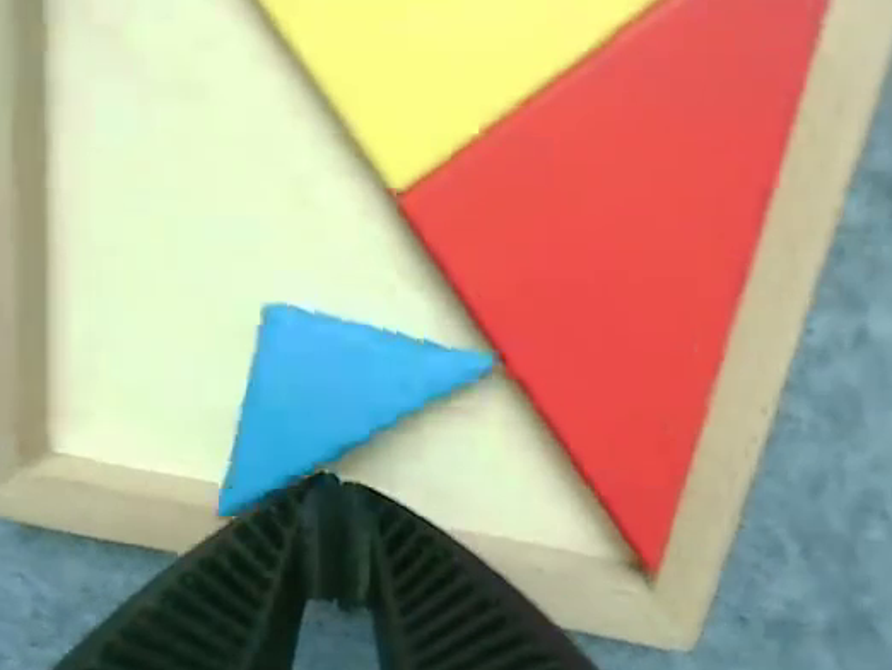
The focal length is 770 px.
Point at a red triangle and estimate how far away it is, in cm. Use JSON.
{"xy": [592, 228], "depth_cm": 10.7}
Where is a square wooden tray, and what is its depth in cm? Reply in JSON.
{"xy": [139, 130], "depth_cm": 11.3}
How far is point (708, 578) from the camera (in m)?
0.122
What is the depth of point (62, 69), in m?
0.110
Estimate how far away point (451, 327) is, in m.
0.119
